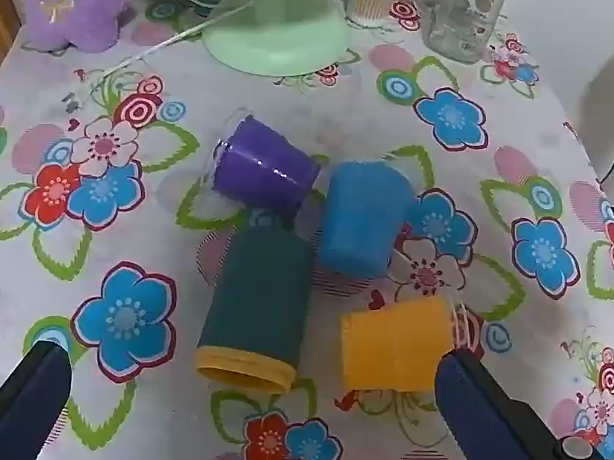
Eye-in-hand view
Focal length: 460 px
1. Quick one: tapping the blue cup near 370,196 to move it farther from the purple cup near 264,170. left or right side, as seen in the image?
left
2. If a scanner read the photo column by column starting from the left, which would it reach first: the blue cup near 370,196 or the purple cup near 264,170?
the purple cup
